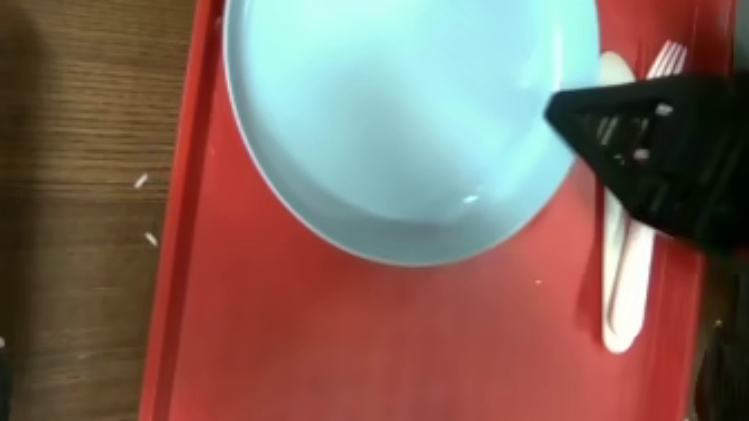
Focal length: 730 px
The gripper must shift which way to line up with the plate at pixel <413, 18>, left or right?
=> right
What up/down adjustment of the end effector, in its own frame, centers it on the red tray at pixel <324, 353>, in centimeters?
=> down 16 centimetres
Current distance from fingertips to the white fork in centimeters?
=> 32 centimetres
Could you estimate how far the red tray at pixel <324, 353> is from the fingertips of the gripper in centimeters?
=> 23 centimetres
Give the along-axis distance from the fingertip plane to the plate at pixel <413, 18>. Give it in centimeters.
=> 24 centimetres
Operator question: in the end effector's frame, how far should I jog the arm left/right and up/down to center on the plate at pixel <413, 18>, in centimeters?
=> right 3 centimetres and down 3 centimetres
